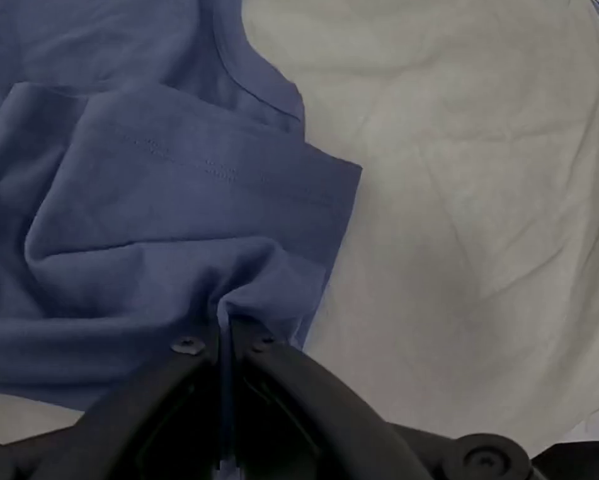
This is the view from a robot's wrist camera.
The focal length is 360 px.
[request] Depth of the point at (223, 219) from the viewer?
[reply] ~133 mm.
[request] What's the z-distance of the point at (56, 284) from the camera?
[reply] ~120 mm.
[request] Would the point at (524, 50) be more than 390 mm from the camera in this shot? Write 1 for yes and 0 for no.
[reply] 0
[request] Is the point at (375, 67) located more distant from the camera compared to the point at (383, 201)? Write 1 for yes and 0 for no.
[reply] 1
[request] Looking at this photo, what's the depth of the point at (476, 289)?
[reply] ~129 mm.
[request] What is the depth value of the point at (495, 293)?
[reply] ~128 mm.
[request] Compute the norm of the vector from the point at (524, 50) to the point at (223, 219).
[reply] ~196 mm.
